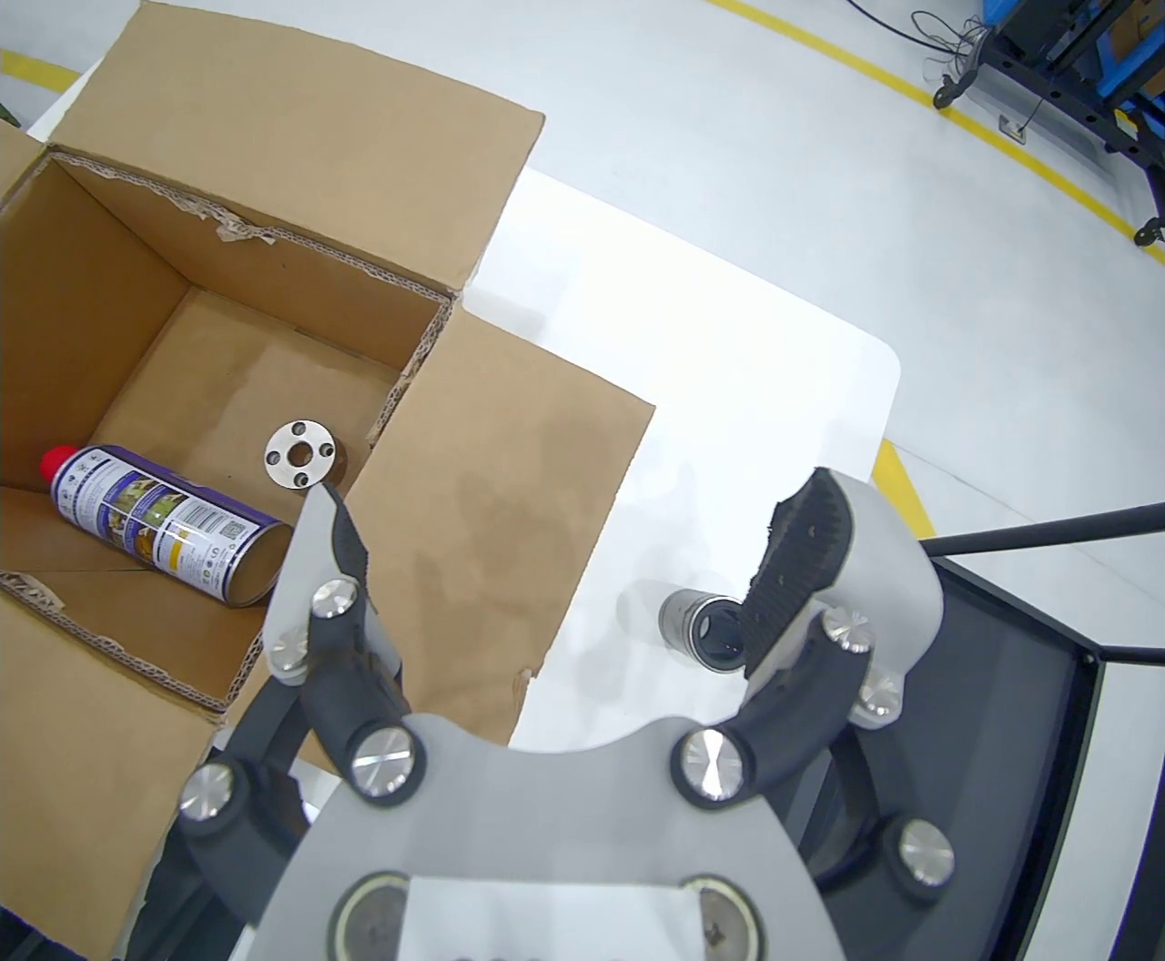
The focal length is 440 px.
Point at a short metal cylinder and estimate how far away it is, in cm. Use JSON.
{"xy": [301, 455], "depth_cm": 34.3}
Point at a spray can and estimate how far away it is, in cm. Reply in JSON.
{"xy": [212, 541], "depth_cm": 27.8}
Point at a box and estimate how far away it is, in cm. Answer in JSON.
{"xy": [248, 235], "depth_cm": 24.3}
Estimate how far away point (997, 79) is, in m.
1.553
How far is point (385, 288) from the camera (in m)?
0.246
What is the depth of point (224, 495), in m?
0.314
